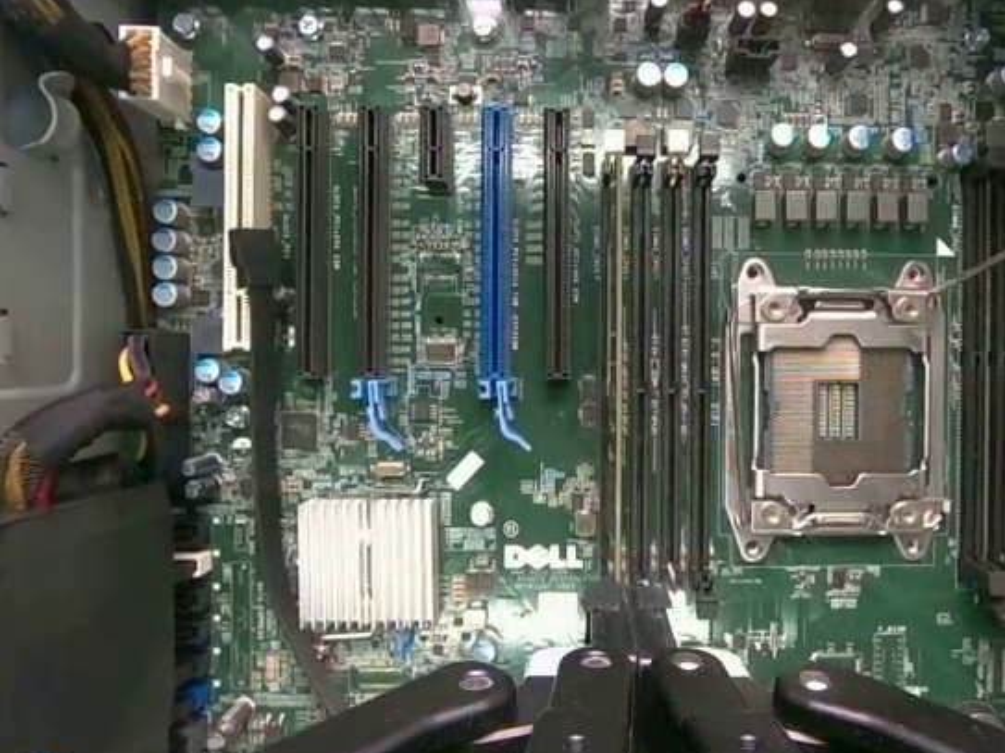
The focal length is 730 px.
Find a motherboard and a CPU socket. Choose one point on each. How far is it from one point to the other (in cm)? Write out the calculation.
Motherboard: pixel (626, 324), depth ≈ 24.6 cm
CPU socket: pixel (837, 407), depth ≈ 24.7 cm
Gap in the image plane ≈ 7.7 cm
Depth gap = 24.7 - 24.6 = 0.1 cm
Straight-line distance = √(gap in the image plane² + depth gap²) = √(7.7² + 0.1²) = 7.7 cm
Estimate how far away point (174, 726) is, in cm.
23.2
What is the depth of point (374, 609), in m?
0.24
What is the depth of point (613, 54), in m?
0.25
